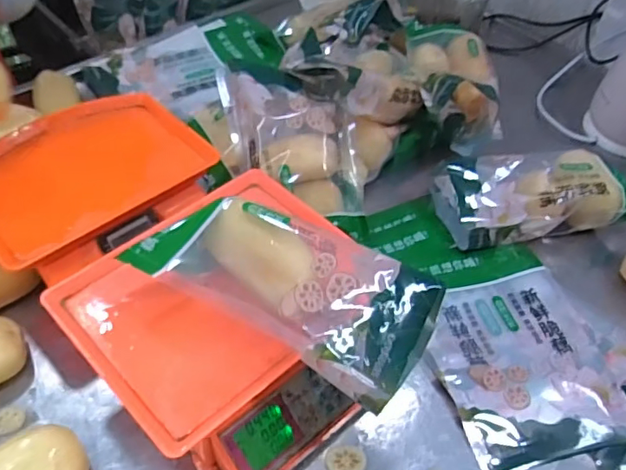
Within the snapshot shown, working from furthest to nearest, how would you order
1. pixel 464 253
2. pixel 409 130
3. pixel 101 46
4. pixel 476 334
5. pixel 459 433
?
pixel 101 46 → pixel 409 130 → pixel 464 253 → pixel 476 334 → pixel 459 433

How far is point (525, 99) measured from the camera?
1.099 meters

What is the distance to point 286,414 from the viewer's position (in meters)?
0.539

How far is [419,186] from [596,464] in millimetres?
503

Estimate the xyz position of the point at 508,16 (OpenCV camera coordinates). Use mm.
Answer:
(362, -401, 1074)

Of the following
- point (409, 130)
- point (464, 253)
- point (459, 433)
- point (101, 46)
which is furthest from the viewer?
point (101, 46)

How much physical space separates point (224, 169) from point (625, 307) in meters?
0.578

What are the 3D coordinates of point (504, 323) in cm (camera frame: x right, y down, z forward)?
(23.4, 11.1, 67.2)

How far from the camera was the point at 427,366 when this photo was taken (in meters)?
0.638

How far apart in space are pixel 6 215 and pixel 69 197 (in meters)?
0.073

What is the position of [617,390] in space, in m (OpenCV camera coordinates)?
(0.347, 0.179, 0.622)

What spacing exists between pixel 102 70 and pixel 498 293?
72.9 centimetres

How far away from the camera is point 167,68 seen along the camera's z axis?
0.967 m

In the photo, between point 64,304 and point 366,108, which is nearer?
point 64,304

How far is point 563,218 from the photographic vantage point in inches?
29.32

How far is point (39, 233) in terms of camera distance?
0.613 m

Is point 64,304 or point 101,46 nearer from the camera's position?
point 64,304

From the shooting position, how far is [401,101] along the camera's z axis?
79.5cm

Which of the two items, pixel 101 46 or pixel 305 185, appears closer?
pixel 305 185

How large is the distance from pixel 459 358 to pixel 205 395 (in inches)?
12.23

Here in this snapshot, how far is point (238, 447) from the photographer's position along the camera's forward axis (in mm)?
510

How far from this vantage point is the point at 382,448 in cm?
58.5

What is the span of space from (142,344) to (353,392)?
21.2 centimetres
